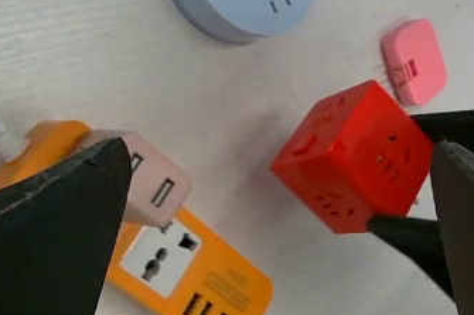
Scanning this photo from bottom to top, which of the pink adapter near (411,47) or the red adapter near (357,157) do you reach last?
The pink adapter

If the arm drove the camera straight at either of the pink adapter near (411,47) or the red adapter near (357,157) at the same speed, which would leave less time to stop before impact?
The red adapter

Reading the photo as a north-up map, which of the red adapter near (357,157) or the pink adapter near (411,47) would you reach first when walking in from its northern edge?
The pink adapter

If pixel size alone were used to judge real size, would that method underestimate or overestimate the pink adapter near (411,47) relative to the red adapter near (357,157)?
Underestimate

